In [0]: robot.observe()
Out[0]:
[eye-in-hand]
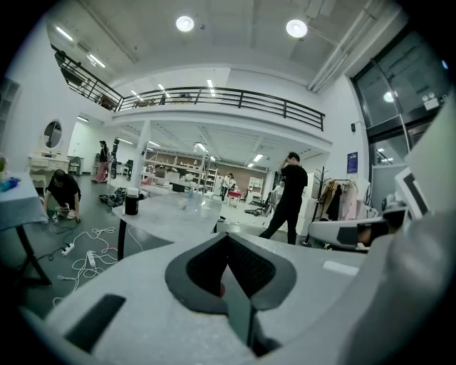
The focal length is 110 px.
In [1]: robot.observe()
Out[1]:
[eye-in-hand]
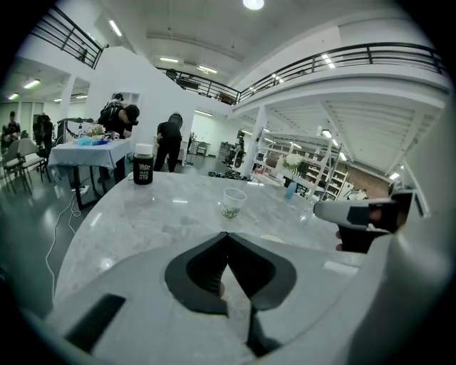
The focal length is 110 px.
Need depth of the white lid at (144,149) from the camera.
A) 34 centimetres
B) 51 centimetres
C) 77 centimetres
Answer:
A
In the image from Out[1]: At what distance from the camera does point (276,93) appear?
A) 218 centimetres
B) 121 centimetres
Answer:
A
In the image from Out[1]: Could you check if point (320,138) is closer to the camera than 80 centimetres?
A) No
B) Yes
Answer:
A
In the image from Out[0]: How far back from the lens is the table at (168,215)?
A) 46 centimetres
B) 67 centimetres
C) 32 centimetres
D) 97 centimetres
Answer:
B
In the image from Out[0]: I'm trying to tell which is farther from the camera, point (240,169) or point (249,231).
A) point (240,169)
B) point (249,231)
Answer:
A
